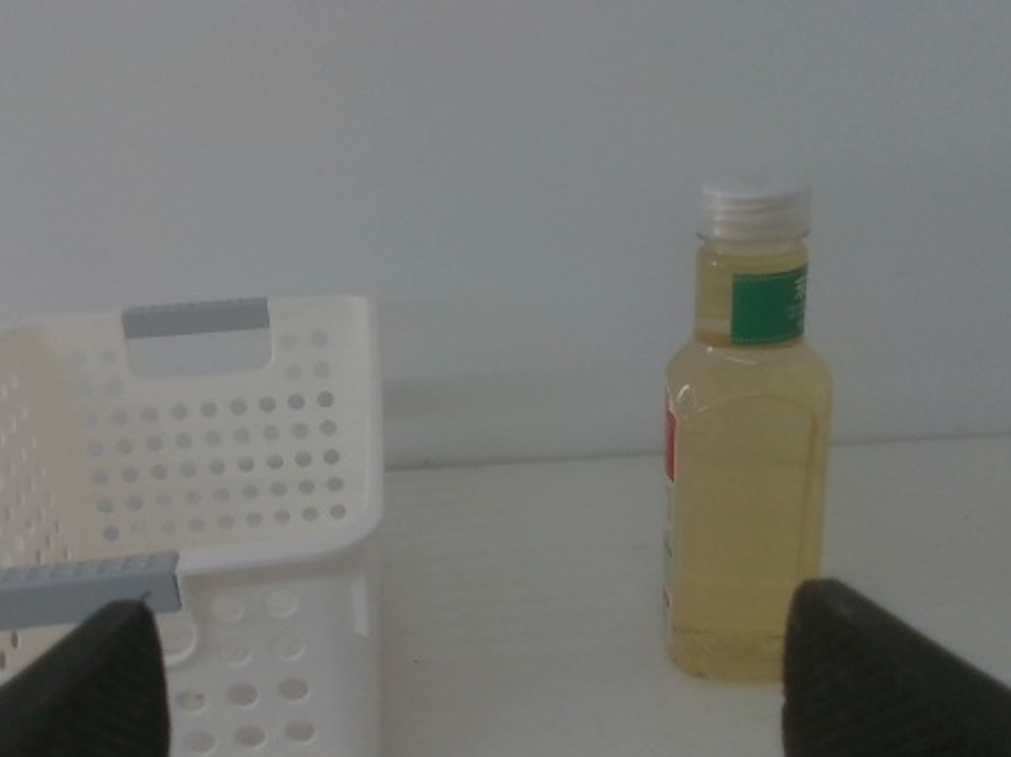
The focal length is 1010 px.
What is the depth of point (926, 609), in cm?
47.1
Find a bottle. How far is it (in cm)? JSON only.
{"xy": [749, 380], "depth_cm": 36.2}
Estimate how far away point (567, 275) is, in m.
0.604
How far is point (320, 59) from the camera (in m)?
0.551
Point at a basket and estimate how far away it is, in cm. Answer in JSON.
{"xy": [79, 481], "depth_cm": 51.7}
